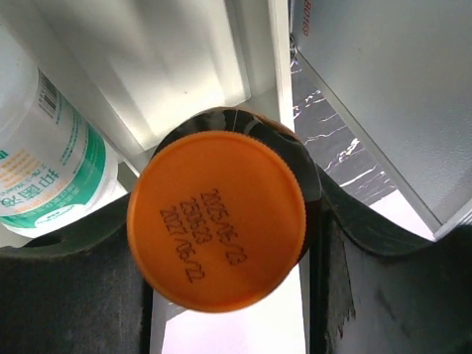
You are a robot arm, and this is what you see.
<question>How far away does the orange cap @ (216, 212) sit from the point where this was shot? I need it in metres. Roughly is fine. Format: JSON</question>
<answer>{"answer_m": 0.07}</answer>
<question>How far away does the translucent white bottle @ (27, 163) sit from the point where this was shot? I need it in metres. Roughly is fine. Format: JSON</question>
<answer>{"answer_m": 0.11}</answer>
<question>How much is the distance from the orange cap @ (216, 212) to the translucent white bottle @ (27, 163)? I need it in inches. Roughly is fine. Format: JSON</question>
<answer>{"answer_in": 3}</answer>
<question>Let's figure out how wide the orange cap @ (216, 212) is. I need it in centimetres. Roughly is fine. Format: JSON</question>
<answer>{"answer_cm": 3}</answer>
